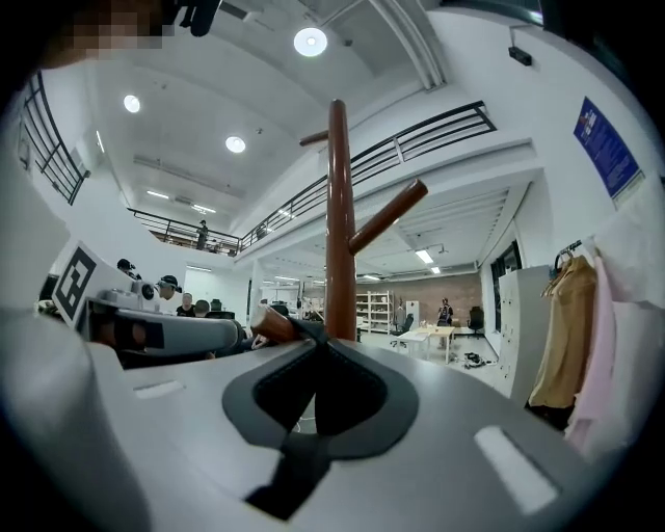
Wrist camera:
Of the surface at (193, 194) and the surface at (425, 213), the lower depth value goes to the surface at (425, 213).
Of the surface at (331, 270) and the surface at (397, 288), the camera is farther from the surface at (397, 288).
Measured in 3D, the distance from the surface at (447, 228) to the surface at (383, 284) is 13.8 feet.
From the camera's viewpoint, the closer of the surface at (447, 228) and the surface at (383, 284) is the surface at (447, 228).
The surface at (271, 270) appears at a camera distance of 19.3 feet.
